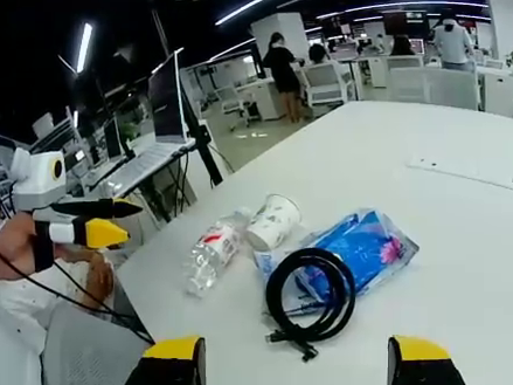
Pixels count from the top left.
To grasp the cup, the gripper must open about 0.059 m.
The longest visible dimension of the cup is 0.096 m.
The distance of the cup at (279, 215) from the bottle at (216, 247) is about 0.110 m.
